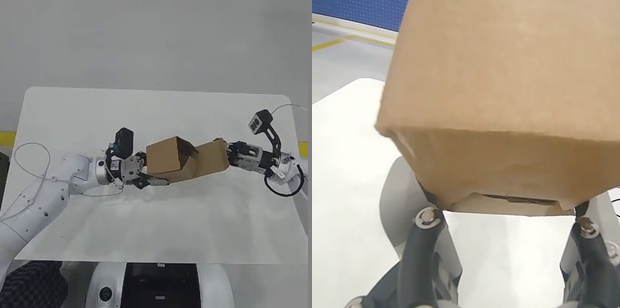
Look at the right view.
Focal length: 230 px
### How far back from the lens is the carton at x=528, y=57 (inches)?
about 2.4 in

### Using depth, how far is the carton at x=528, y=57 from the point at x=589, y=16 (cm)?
about 2.7 cm

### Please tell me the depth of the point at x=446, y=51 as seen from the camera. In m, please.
about 0.063 m

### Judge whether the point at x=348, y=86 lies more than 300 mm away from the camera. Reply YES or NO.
YES

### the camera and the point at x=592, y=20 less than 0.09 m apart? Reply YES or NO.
YES

